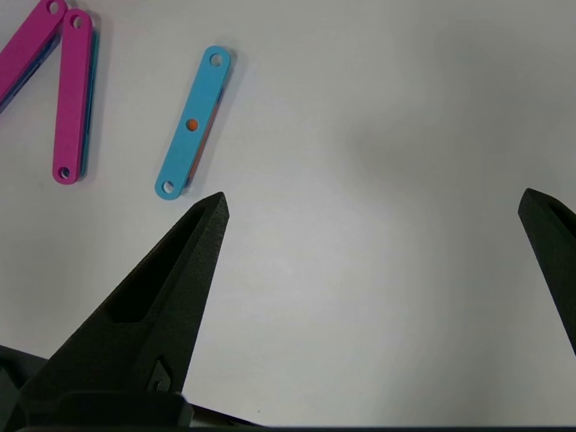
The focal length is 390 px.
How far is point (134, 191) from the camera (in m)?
0.309
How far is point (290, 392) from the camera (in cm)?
32.0
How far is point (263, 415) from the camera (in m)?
0.325
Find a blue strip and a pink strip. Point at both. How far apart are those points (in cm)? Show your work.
Blue strip: pixel (209, 84), depth ~ 28.4 cm
Pink strip: pixel (38, 29), depth ~ 28.5 cm
Gap across the image ~ 13.4 cm
Depth gap = 28.5 - 28.4 = 0.1 cm
Straight-line distance = sqrt(gap across the image**2 + depth gap**2) = sqrt(13.4**2 + 0.1**2) = 13.4 cm
